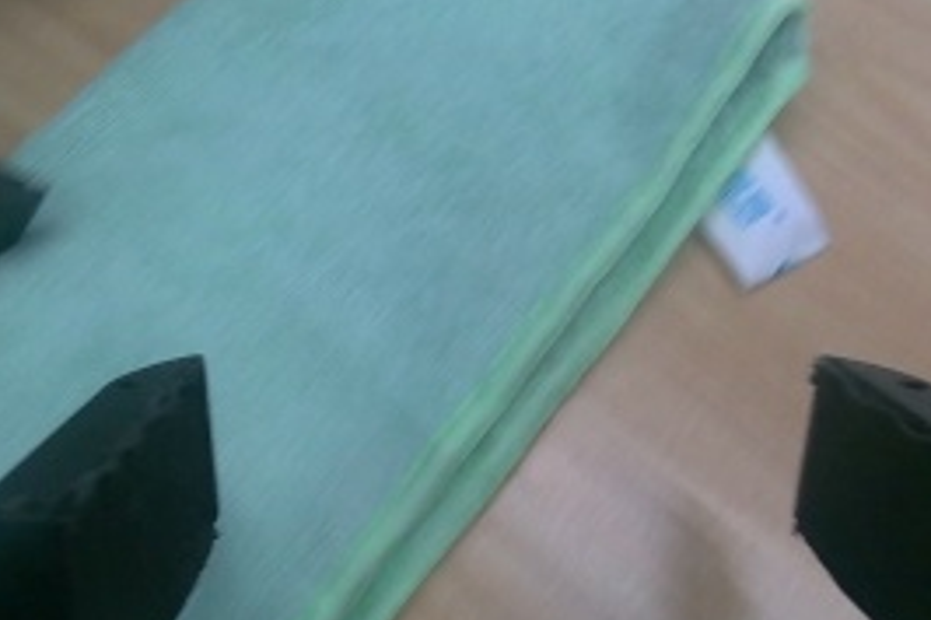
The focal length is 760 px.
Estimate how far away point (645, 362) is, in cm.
13.9
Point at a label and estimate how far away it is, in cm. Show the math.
Location: (764, 211)
Opposite edges: (734, 175), (789, 268)
Apparent span = √((789 - 734)² + (268 - 175)²) = 108 px
Actual span ≈ 2.2 cm
Distance = focal length · actual span / apparent span = 760 · 2.2 / 108 = 15.5 cm
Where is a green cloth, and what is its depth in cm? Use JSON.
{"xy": [330, 232], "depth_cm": 14.6}
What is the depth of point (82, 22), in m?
0.187
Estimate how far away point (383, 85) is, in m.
0.161
